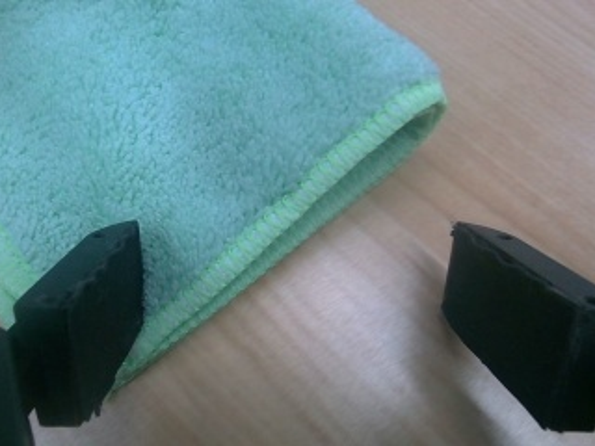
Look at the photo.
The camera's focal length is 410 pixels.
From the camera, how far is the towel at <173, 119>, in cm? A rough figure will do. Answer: 9
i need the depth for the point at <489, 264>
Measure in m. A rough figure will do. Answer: 0.08
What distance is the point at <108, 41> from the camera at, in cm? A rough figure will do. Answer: 10
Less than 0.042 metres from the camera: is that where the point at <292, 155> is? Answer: nope
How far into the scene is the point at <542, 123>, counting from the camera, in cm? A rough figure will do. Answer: 13
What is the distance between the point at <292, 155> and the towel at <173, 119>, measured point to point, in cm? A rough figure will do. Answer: 3
